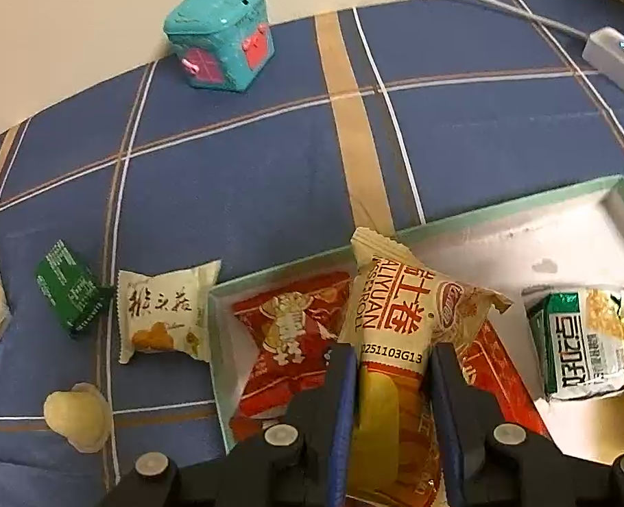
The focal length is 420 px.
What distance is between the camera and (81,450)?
0.786 feet

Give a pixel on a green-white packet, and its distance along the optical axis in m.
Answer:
(579, 343), 0.189 m

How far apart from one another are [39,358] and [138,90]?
29.0cm

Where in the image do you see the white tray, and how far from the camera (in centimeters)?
[583,244], 24.3 centimeters

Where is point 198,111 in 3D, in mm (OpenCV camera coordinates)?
(-110, -131, 371)

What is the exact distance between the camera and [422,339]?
118mm

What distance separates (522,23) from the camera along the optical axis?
36.8 centimetres

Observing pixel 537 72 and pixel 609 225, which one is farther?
pixel 537 72

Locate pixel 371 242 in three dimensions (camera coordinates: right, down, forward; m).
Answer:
(0.023, -0.004, 0.160)

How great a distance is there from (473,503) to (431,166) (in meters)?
0.26

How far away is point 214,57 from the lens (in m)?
0.34

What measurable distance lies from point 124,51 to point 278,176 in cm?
29.0

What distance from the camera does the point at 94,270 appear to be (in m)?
0.31

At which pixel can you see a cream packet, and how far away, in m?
(164, 316), 0.256 m

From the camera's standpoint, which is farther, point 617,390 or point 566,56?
point 566,56

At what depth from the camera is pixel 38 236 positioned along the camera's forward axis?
0.34m

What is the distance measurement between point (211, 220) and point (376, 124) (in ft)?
0.48

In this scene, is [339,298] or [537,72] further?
[537,72]

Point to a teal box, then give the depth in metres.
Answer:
(223, 35), 0.317 metres

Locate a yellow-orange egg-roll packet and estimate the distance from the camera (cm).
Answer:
(415, 326), 12.0 cm

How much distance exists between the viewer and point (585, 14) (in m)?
0.37

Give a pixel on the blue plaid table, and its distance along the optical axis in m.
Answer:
(254, 162), 0.325 m

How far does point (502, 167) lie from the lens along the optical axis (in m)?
0.28
